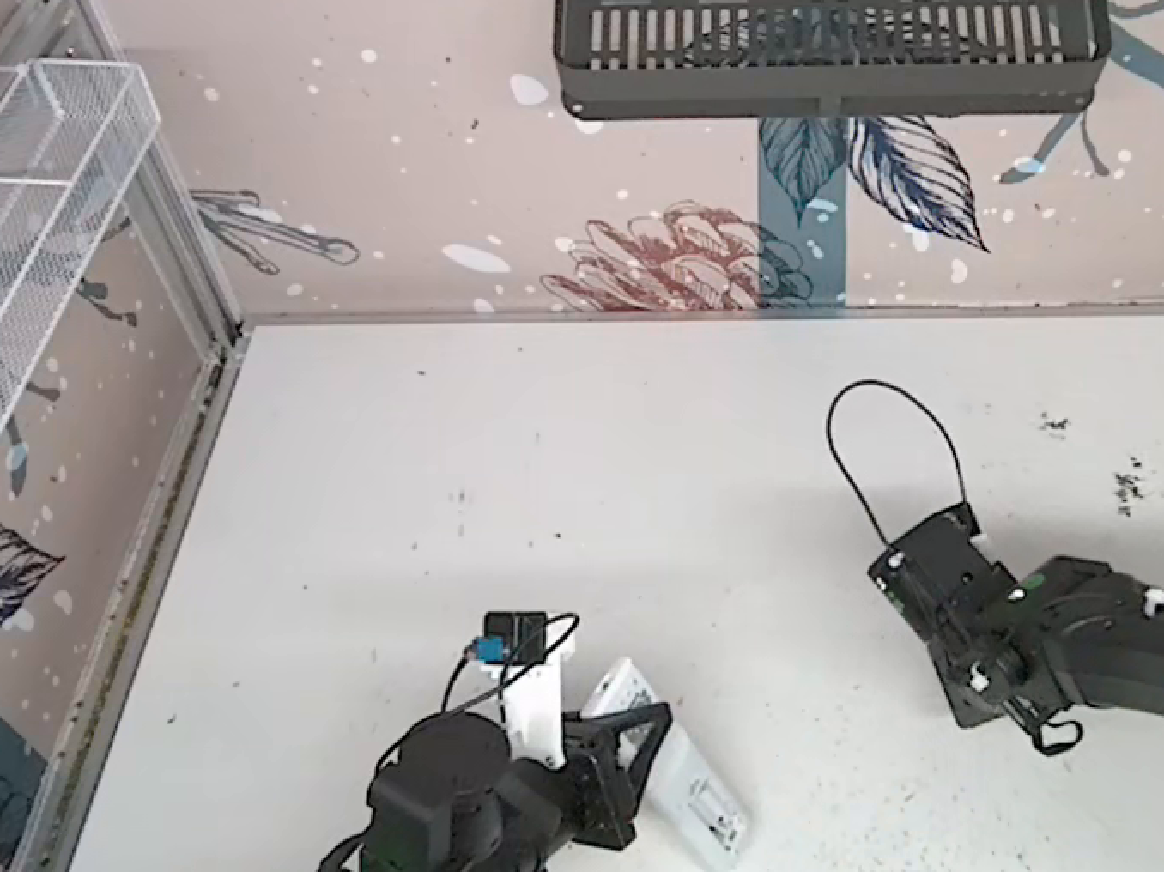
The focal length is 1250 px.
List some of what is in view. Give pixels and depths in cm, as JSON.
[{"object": "black hanging wire basket", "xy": [658, 26], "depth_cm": 97.9}]
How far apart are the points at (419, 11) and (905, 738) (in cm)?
71.7
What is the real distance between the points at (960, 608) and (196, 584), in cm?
67.8
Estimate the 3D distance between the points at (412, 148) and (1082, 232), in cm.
64.7
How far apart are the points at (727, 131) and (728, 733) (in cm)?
53.5
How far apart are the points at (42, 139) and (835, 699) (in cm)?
73.8
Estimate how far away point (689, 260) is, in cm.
125.6
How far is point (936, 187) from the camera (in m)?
1.201
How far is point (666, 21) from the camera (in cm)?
97.9
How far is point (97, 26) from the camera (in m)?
1.041
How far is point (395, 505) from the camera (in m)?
1.110
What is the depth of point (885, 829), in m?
0.906
